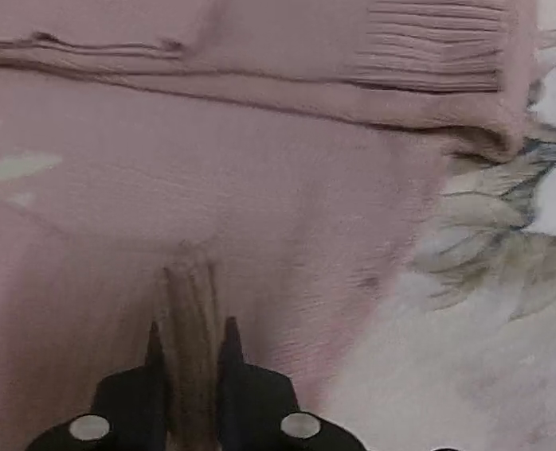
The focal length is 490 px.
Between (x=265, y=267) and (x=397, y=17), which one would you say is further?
(x=397, y=17)

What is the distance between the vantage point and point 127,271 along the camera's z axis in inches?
7.28

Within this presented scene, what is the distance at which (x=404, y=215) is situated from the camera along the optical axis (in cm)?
17.6

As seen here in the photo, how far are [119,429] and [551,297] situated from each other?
14.2 cm

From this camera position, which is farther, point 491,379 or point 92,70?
point 92,70

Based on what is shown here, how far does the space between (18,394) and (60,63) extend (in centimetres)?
18.6

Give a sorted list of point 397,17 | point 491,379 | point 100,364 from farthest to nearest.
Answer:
point 397,17
point 100,364
point 491,379

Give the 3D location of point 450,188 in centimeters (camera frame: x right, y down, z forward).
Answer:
(6.7, -1.4, 17.9)

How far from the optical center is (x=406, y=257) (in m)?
0.168

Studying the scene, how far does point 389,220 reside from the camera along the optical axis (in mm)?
176

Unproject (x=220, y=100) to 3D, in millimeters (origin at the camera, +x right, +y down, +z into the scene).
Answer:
(-27, -60, 227)

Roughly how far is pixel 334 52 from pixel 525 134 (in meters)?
0.096

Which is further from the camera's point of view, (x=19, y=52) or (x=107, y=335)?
(x=19, y=52)

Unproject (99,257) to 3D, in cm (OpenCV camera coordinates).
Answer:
(-7.2, 1.3, 18.9)

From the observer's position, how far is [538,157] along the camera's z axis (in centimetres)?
18.2

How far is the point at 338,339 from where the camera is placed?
0.158 meters

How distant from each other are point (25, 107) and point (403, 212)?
0.213 m

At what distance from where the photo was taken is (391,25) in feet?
0.720

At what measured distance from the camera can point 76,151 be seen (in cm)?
22.3

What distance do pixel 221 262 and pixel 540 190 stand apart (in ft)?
0.423

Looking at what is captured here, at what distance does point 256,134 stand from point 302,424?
0.498 feet

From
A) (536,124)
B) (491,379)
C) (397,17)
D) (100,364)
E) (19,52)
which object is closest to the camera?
(491,379)

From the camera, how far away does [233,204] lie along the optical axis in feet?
0.639
